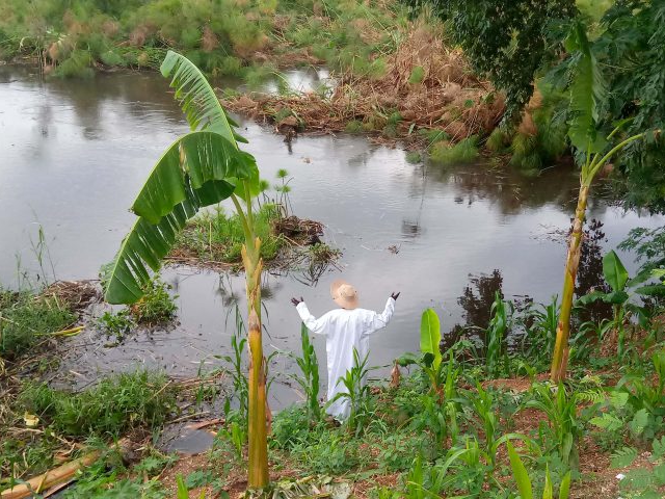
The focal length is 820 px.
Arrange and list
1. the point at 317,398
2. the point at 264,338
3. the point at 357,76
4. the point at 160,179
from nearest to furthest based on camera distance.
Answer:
the point at 160,179 → the point at 317,398 → the point at 264,338 → the point at 357,76

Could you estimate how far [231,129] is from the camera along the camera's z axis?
15.8 ft

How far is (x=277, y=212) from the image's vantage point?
9.98 meters

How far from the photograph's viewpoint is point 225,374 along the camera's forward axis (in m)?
7.02

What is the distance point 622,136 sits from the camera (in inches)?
265

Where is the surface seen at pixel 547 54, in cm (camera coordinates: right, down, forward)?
(213, -193, 802)

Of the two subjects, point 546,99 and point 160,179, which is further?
point 546,99

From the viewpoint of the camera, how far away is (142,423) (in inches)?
249

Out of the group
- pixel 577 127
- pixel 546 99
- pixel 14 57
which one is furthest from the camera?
pixel 14 57

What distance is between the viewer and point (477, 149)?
13.2m

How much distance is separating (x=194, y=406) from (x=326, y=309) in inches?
82.1

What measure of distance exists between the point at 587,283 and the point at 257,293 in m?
5.24

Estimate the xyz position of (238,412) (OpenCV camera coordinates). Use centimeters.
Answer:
(-70, 121, 613)

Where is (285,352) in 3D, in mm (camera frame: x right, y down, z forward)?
(-374, 823, 6548)

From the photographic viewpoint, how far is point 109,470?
5782 mm

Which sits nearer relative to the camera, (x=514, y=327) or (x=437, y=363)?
(x=437, y=363)

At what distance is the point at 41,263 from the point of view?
27.8 ft

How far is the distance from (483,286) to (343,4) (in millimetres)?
13831

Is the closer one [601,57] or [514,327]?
[601,57]

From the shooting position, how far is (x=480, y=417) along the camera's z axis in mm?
5529

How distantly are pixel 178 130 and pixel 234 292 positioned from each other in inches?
246

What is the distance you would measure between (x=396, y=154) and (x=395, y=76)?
2609 mm

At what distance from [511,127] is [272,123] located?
646 centimetres
